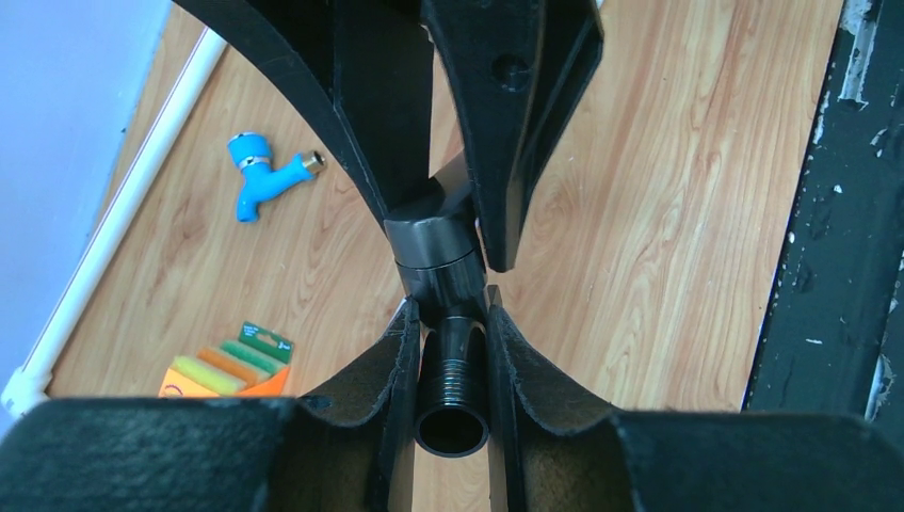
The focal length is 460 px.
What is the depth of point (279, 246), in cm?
46.4
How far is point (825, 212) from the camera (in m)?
0.315
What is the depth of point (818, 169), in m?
0.321
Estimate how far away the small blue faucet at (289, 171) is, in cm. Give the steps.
True span: about 8.1 cm
Endpoints: (244, 177), (322, 168)
Span in pixels = sqrt((322 - 244)^2 + (177 - 168)^2) = 79 px
Depth = focal length * true span / span in pixels = 460 * 8.1 / 79 = 47.2 cm
